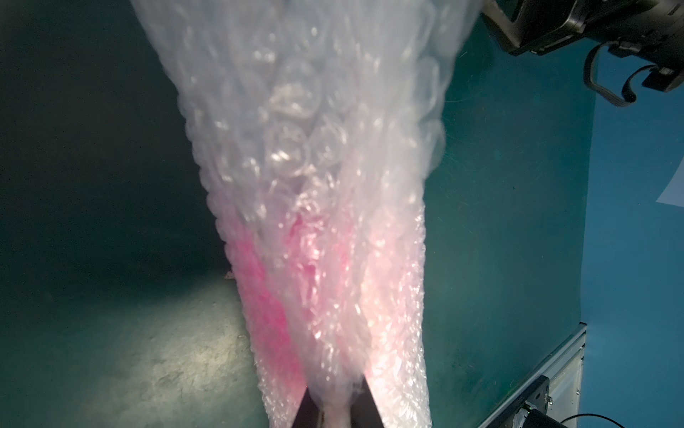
closest to lens, pixel (236, 356) or pixel (467, 146) = pixel (236, 356)
camera depth of pixel (133, 268) = 11.7 cm
pixel (559, 339) camera range = 43.4 cm
pixel (457, 314) depth from viewpoint = 25.9 cm
pixel (229, 275) z distance from camera = 13.9 cm
pixel (559, 339) ↔ pixel (114, 382) distance = 61.6 cm
